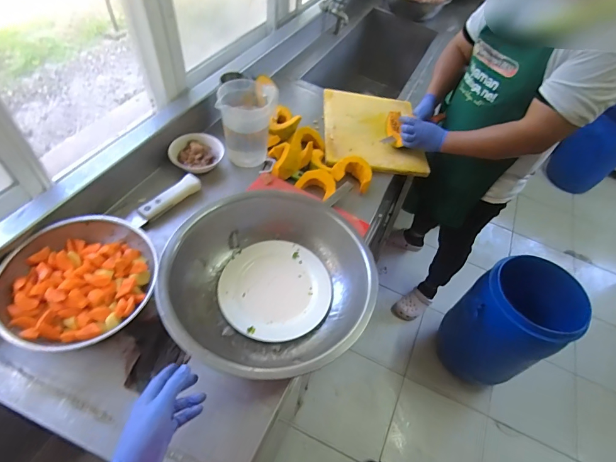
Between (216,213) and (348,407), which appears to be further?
(348,407)

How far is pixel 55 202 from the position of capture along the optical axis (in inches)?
31.46

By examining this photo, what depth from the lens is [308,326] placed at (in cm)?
76.0

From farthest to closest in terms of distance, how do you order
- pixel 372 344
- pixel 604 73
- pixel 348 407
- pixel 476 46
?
pixel 372 344, pixel 348 407, pixel 476 46, pixel 604 73

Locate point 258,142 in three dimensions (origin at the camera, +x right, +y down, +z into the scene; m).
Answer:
(-0.137, -0.254, 1.037)

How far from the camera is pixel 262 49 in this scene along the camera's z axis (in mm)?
1319

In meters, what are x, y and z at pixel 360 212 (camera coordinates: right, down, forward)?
(0.155, -0.054, 1.026)

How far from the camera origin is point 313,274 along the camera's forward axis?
0.840 m

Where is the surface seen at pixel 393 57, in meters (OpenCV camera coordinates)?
(0.481, -0.965, 1.944)

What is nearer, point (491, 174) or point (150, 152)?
point (150, 152)

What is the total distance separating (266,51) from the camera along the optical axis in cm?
132.4

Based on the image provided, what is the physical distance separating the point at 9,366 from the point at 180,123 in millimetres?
653

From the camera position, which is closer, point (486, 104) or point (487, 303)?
point (486, 104)

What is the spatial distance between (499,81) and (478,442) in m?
1.416

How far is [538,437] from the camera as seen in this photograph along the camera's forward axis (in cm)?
146.1

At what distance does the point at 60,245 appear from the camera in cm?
78.7

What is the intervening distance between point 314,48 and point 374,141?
63.7 cm

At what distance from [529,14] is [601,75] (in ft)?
0.968

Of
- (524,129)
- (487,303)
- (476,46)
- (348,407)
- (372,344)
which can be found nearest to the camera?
(524,129)

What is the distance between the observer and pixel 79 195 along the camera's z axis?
829 millimetres

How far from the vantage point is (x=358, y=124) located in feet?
4.029

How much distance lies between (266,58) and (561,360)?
6.264ft

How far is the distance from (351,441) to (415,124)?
3.981ft
